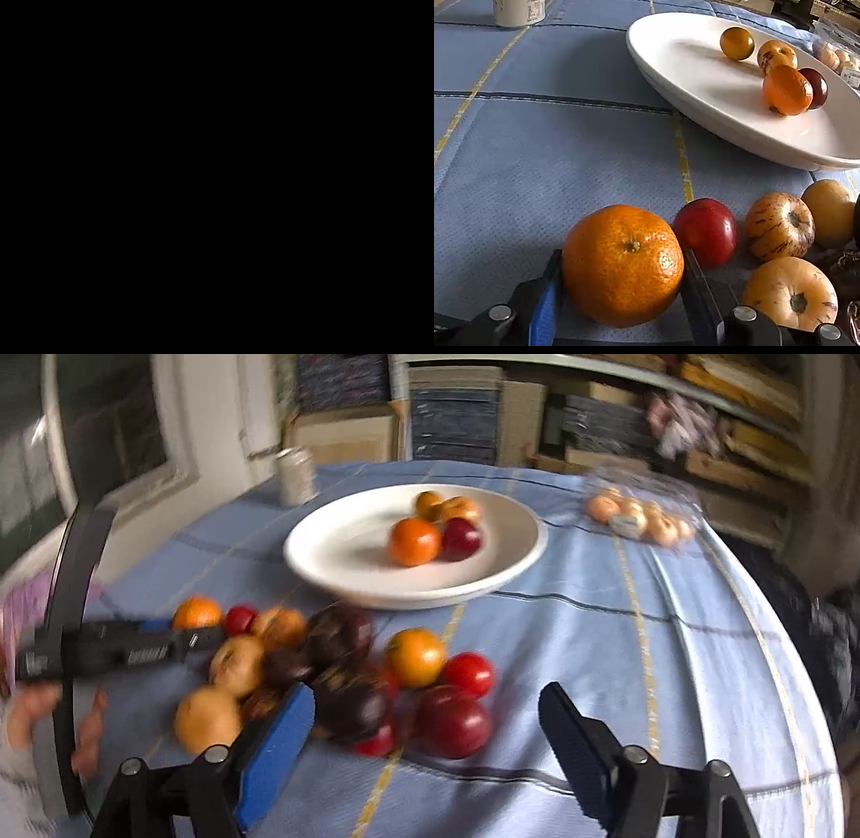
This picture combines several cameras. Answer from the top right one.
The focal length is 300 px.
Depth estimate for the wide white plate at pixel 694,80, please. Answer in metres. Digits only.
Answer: 0.253
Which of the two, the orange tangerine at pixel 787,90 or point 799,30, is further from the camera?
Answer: point 799,30
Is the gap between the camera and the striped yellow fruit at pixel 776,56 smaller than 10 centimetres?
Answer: Nope
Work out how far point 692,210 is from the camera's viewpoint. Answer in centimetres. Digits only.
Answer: 12.8
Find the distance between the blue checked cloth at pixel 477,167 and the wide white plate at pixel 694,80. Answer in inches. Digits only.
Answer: 7.5
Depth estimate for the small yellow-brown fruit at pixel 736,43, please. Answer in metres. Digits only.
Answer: 0.283
